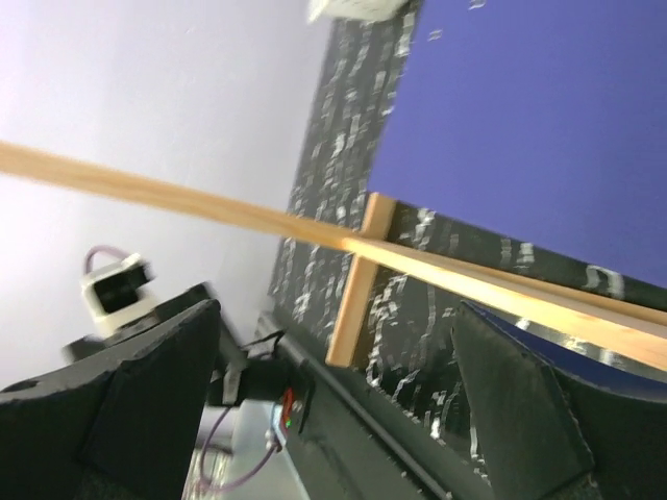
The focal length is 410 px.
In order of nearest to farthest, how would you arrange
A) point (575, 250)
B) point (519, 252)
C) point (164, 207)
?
1. point (575, 250)
2. point (519, 252)
3. point (164, 207)

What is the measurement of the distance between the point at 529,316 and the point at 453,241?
0.443ft

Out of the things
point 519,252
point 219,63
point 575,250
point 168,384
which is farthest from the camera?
point 219,63

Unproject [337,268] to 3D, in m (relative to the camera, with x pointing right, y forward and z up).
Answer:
(-0.001, 0.551, -0.019)

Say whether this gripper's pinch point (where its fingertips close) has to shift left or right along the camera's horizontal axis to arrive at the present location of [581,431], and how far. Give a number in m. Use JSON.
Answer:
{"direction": "right", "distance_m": 0.044}

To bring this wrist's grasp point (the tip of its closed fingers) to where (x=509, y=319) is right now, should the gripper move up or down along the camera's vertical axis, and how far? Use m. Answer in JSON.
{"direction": "down", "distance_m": 0.022}

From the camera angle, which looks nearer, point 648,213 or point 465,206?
point 648,213

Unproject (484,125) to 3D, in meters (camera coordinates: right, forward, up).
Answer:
(0.084, 0.232, 0.074)

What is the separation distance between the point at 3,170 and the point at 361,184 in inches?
14.46

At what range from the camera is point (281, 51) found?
0.875 metres

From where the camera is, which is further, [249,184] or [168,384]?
[249,184]

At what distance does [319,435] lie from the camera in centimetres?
47.9

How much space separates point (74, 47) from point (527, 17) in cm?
83.4

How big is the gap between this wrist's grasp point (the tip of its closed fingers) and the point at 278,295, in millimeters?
665

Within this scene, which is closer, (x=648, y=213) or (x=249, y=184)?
(x=648, y=213)

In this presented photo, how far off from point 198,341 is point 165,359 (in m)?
0.024

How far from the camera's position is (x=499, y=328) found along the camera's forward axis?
0.361 feet

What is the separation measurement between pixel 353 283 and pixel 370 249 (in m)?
0.074

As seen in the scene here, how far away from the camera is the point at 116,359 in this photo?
0.091 m

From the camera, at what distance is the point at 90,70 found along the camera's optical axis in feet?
2.493

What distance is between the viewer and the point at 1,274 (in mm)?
743

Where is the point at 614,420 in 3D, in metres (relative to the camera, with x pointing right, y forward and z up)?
(0.043, 0.062, -0.026)

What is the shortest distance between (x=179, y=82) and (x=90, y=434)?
0.875 m

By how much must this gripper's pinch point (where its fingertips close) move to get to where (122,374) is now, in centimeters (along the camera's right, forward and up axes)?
(-4.3, -6.6, -0.5)

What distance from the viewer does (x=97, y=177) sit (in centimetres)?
34.2

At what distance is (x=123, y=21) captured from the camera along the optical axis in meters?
0.771

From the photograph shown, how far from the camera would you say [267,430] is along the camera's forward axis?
669mm
